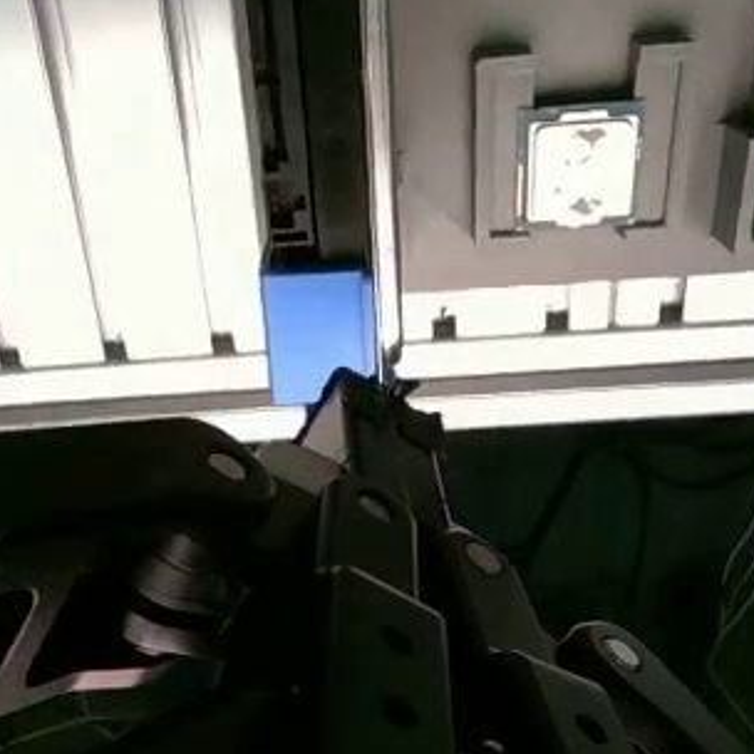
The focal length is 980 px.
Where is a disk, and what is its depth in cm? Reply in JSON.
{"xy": [318, 331], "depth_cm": 18.3}
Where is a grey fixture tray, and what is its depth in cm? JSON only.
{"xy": [559, 8], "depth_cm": 28.5}
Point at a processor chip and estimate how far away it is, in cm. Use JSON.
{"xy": [586, 169], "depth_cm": 29.8}
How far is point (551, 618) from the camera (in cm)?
142.1
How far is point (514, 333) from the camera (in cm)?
34.9
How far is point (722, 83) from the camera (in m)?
0.295
